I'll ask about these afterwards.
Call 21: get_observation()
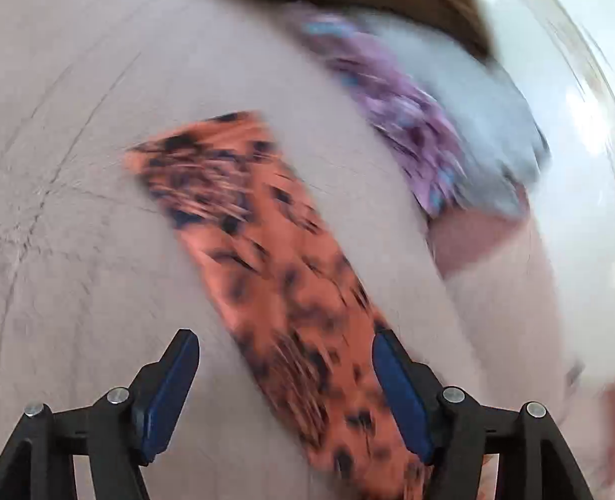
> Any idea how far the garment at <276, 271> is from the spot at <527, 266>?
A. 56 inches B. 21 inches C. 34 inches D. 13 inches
B
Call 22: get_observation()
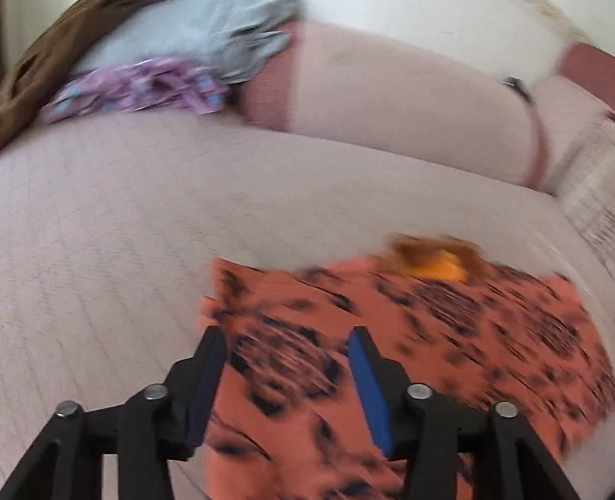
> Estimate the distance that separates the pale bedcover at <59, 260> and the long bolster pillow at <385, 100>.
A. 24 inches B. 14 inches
A
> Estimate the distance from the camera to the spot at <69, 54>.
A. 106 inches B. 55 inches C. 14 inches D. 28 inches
C
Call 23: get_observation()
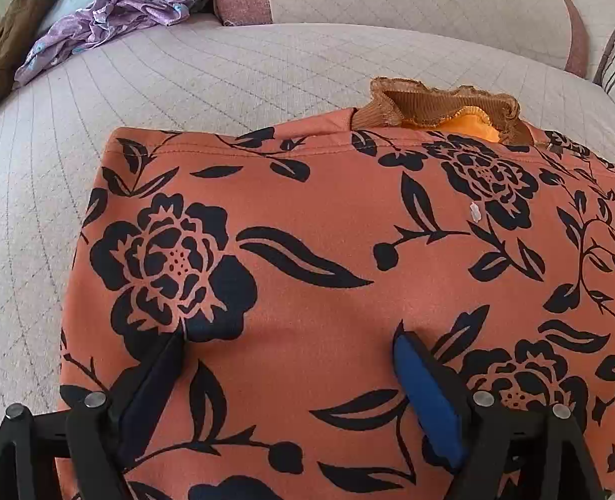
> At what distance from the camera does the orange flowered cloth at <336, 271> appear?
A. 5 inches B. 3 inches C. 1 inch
A
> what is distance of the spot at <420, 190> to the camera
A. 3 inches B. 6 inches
B
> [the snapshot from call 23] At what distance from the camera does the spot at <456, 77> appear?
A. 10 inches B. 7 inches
A
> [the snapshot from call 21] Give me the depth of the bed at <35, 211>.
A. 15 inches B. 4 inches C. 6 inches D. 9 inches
B
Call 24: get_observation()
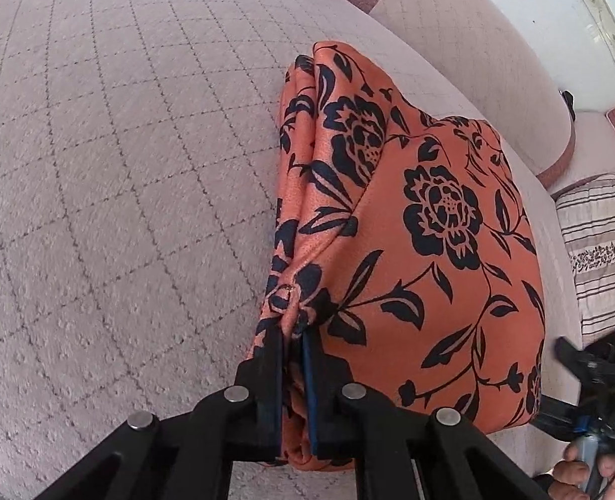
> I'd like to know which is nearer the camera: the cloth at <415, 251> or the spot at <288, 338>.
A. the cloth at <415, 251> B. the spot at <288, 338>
B
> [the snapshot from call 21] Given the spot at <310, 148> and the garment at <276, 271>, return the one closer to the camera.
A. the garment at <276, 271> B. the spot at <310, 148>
A
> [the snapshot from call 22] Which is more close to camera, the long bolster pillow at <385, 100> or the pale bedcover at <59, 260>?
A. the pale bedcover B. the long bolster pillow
A
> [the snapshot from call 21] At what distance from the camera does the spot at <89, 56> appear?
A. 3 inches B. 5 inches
B
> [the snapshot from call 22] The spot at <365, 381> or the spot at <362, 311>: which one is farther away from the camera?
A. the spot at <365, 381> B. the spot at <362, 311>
B
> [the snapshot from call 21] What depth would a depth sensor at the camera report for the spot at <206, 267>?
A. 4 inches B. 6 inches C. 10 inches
B
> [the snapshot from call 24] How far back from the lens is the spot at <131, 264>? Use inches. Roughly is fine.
4 inches
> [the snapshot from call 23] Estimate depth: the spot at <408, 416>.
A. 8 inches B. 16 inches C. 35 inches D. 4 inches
D
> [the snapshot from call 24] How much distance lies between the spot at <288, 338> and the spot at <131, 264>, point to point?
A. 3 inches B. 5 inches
A
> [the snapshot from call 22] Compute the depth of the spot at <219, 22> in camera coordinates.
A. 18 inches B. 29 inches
A
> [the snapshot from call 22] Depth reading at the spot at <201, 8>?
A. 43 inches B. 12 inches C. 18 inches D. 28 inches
C
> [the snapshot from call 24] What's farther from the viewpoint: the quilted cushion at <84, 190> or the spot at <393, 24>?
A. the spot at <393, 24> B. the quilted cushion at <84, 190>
A
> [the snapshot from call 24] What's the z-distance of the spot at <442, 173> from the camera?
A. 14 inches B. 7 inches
B
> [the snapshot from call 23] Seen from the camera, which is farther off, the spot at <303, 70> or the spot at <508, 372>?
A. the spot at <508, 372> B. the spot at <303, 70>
B
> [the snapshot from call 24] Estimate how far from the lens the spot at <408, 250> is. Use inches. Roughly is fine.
6 inches
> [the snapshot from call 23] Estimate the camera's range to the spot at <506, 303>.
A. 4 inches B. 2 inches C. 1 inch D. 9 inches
A
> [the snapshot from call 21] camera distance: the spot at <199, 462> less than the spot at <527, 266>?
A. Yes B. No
A
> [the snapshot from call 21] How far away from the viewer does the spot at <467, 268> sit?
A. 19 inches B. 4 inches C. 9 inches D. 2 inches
A
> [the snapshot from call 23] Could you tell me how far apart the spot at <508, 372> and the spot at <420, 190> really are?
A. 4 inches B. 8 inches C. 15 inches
A
